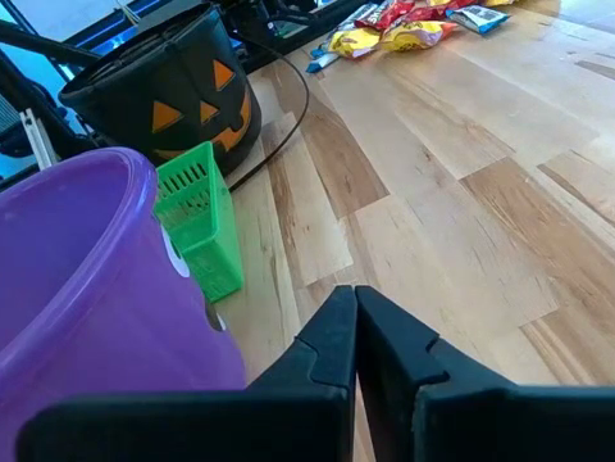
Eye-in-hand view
The front-to-back separation from the surface at (270, 302) back to the surface at (301, 230) is 4.2 cm.
The surface at (132, 238) and the surface at (451, 220) are 19.6 cm apart.
Relative to the camera, the surface at (396, 436) sits at a depth of 6.8 cm.
Between the surface at (132, 238) and the surface at (451, 220), the one that lies farther from the camera is the surface at (451, 220).
From where the picture was taken, the surface at (318, 181) is about 36.1 cm away.
The segment joining the surface at (263, 21) and the surface at (396, 436) has a length of 68.8 cm.
The surface at (263, 21) lies at roughly 64.8 cm from the camera.
